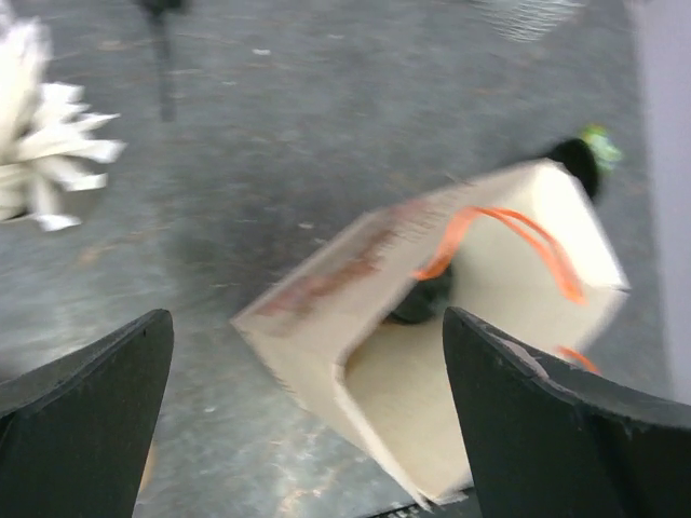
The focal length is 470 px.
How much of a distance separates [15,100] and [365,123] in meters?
0.40

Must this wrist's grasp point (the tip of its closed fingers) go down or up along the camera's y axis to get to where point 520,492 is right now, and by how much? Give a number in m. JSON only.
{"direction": "down", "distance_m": 0.028}

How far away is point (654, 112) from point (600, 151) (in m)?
0.19

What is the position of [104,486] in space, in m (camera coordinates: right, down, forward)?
(-0.051, 0.048, 0.095)

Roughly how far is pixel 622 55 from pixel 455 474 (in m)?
0.76

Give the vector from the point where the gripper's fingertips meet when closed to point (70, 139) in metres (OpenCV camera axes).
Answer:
(-0.147, -0.088, 0.110)

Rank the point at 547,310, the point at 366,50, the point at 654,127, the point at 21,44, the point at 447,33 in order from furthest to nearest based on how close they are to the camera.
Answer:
the point at 654,127
the point at 447,33
the point at 366,50
the point at 547,310
the point at 21,44

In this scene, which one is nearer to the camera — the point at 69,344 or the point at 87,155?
the point at 87,155

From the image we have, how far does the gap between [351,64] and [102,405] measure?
0.55 metres

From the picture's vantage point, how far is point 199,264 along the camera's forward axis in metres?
0.49

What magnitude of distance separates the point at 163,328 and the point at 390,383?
30.4cm

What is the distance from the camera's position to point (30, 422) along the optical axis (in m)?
0.07

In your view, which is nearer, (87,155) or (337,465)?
(87,155)

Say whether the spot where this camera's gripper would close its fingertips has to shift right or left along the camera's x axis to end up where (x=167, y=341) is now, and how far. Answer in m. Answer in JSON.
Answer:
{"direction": "left", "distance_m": 0.041}

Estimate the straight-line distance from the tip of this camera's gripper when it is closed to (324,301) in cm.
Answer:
20.9

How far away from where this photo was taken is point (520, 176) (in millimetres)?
328

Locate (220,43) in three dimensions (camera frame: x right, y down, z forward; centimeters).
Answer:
(-13.8, -23.8, 50.5)

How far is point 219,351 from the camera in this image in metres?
0.49

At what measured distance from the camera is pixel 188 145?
0.49m

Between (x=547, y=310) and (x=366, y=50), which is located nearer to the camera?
(x=547, y=310)

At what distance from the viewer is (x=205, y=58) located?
498 mm

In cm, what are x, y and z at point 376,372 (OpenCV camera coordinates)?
(2.7, 10.5, 43.1)

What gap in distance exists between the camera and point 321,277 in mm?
438

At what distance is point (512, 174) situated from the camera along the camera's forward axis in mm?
336

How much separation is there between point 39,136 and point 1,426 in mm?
252

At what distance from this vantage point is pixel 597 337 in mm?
725

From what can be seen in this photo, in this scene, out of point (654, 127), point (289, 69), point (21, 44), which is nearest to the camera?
point (21, 44)
